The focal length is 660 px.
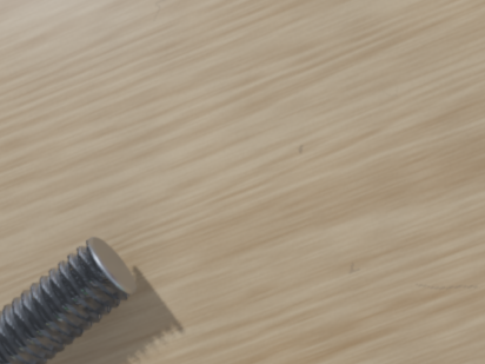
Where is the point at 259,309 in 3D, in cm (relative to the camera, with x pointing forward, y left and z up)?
(19.5, -0.5, -3.7)

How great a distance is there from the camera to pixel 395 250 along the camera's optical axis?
19.4 centimetres

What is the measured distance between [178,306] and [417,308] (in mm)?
69

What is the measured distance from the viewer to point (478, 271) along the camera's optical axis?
0.631 ft

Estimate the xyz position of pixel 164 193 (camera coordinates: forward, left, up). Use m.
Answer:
(0.198, 0.023, -0.004)

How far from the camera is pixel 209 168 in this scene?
197 millimetres

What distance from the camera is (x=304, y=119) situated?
7.71 inches

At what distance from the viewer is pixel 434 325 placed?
193 millimetres

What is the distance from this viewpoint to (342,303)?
194mm

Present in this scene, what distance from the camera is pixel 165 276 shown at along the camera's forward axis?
0.197 m

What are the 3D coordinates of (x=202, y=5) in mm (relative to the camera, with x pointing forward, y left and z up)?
(198, 12, 53)

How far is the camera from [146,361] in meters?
0.197

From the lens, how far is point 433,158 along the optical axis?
0.194m
